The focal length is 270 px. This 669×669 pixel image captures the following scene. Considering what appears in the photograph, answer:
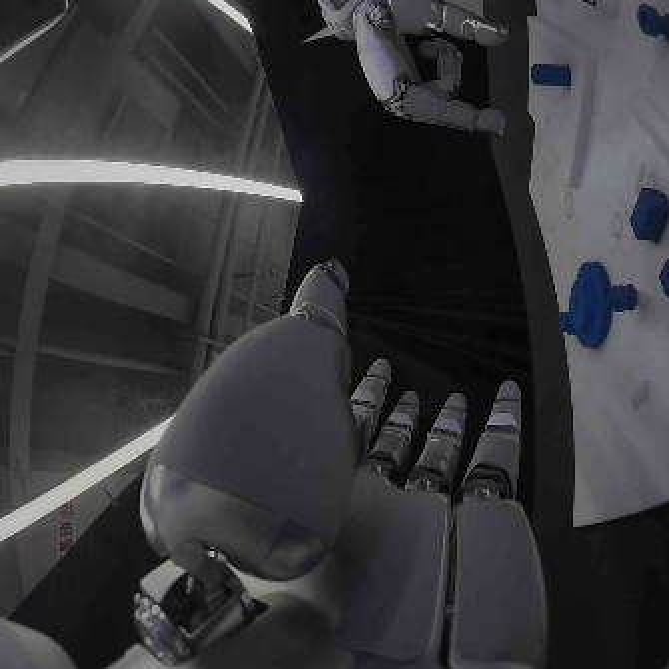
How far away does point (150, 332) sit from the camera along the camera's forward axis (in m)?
2.15

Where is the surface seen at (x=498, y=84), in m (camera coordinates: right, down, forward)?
(0.353, -0.399, 0.405)

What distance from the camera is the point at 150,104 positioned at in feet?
5.92

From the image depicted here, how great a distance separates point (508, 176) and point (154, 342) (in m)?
2.72

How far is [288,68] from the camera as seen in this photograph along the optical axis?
3.930 ft

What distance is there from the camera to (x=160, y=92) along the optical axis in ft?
6.09

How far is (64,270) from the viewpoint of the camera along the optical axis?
3.983ft

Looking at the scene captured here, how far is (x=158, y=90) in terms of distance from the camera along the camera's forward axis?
1.82 meters

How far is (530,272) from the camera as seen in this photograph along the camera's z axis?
35.8 cm

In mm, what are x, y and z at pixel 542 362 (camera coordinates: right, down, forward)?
(282, 36, 308)

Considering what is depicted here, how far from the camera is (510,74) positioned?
1.071ft

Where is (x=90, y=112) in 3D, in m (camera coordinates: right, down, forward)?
(-1.991, -1.437, 1.318)

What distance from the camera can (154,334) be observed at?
2194mm
